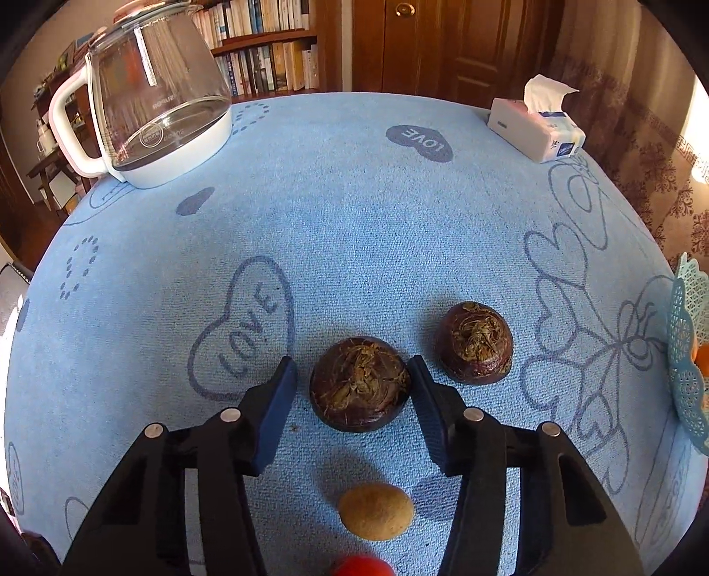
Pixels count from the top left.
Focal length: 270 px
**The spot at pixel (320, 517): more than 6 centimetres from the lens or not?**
Yes

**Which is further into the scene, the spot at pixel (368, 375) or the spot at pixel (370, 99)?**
spot at pixel (370, 99)

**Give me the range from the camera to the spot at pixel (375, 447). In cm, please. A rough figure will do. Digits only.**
11

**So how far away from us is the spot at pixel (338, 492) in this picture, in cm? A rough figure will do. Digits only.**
9

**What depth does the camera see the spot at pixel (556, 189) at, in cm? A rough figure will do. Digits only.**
21

